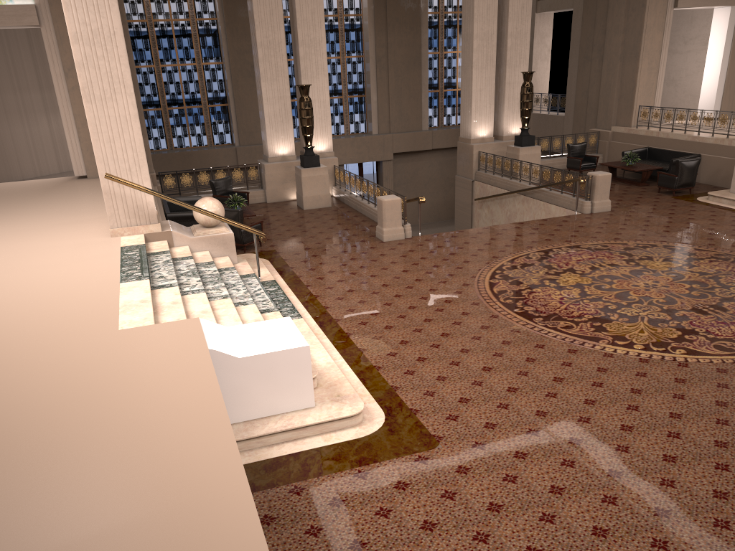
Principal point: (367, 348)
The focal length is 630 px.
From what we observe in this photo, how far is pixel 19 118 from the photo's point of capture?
2031cm

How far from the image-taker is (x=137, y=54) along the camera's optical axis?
20.7 metres

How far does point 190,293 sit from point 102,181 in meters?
2.83

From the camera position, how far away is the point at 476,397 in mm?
6566

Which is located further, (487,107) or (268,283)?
(487,107)

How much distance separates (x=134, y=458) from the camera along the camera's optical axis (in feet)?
13.4

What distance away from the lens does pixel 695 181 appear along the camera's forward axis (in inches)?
586

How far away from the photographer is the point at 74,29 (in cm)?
845

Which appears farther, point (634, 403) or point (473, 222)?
point (473, 222)

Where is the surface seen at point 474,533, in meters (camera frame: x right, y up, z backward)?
(0.79, -1.38, -4.71)

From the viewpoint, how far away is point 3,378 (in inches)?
207

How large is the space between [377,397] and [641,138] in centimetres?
1512

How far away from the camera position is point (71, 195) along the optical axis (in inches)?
514

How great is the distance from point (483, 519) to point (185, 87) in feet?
68.3

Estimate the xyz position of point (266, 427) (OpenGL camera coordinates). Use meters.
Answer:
(-0.95, -0.74, -5.93)

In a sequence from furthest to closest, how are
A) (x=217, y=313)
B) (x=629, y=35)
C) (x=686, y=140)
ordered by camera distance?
1. (x=629, y=35)
2. (x=686, y=140)
3. (x=217, y=313)

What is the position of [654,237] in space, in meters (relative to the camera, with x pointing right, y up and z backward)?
(5.33, 2.05, -11.76)

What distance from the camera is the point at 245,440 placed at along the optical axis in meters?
5.82

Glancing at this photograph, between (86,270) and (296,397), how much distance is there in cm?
376

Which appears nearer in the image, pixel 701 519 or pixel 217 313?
pixel 701 519

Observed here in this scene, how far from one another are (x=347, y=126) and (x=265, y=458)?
20.4 m

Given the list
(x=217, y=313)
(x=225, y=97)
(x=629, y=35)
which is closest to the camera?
(x=217, y=313)

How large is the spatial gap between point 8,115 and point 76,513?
21010mm
